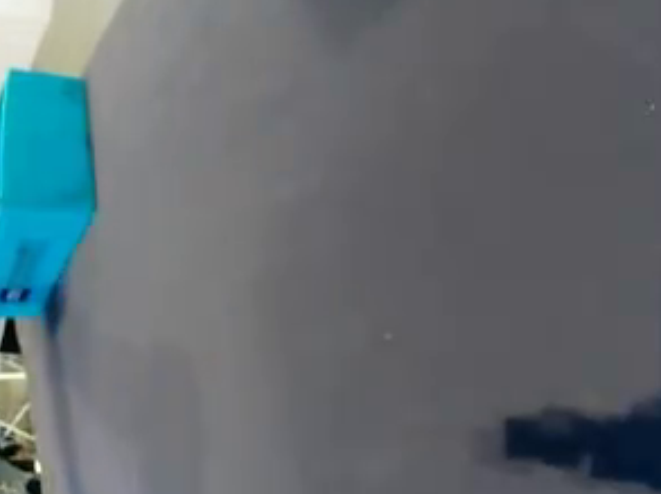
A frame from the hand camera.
Looking through the camera, point (247,420) is about 0.343 metres away.
Looking at point (150,7) and point (436,46), the one further back is point (150,7).
Along the camera's viewing axis, point (170,316) is 0.436 metres out.
Measured from the camera, the farther of point (181,459) and point (159,131) is point (159,131).
Point (39,454) and point (159,131) sit about 0.784 metres from each other.
Looking through the camera, point (39,454) is about 0.810 metres away.
